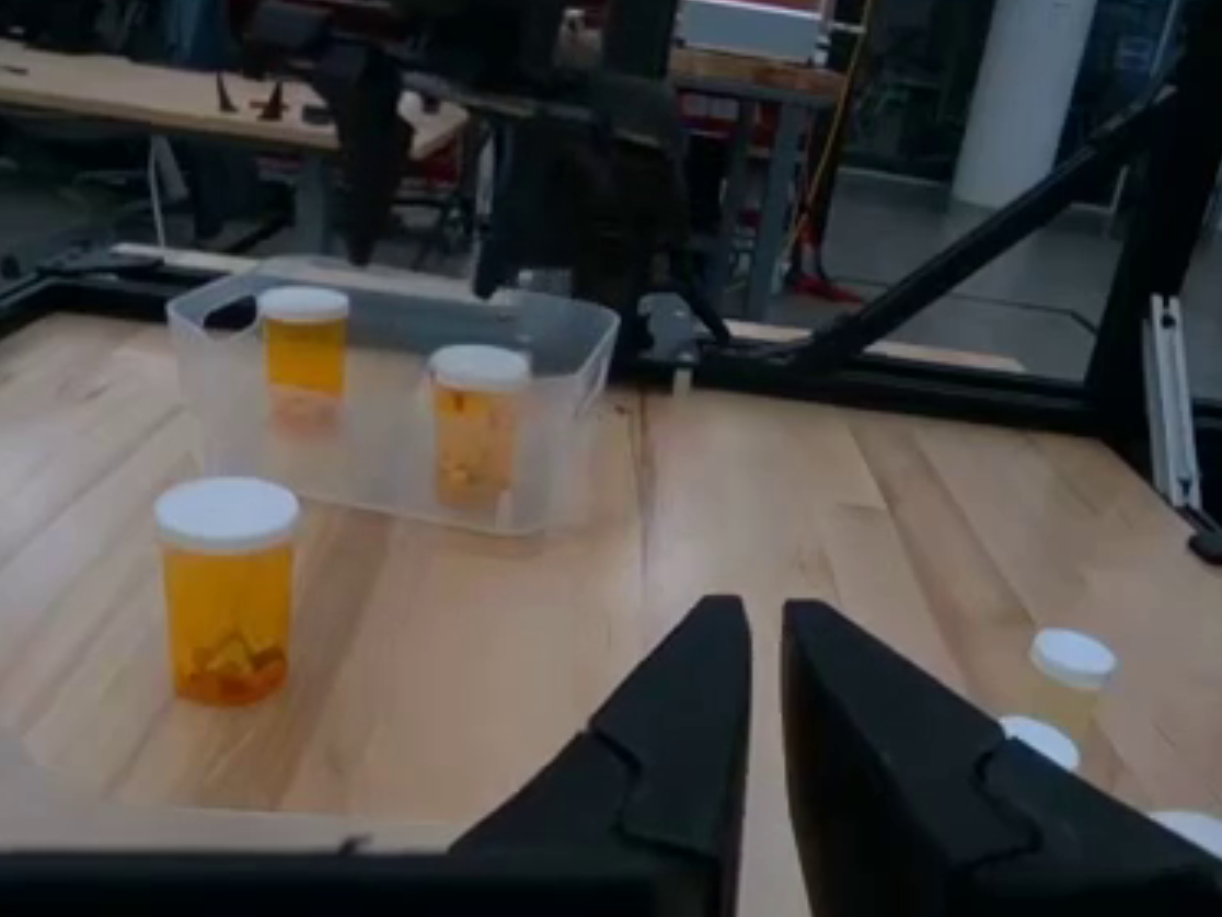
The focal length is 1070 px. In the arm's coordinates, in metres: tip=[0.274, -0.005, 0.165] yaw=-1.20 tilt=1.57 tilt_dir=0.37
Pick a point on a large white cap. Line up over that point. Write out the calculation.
Large white cap: at (474, 366)
Where the gripper would land: below the picture
Offset right in the picture ≈ -0.100 m
Offset up in the picture ≈ 0.397 m
Picture right, in the arm's axes = (cos(yaw), sin(yaw)) = (cos(-1.20), sin(-1.20)) = (0.362, -0.932)
Picture up, in the arm's axes = (-sin(yaw), cos(yaw)) = (0.932, 0.362)
Move = offset right · picture right + offset up · picture up = -0.100 · (0.362, -0.932) + 0.397 · (0.932, 0.362) = (0.334, 0.237) m
Target = tip + move = (0.274, -0.005) + (0.334, 0.237) = (0.608, 0.232) m
Length of the move = √(0.334² + 0.237²) = 0.410 m
Lined up before moving (within 0.02 m)? 0.410 ≥ 0.02, so no
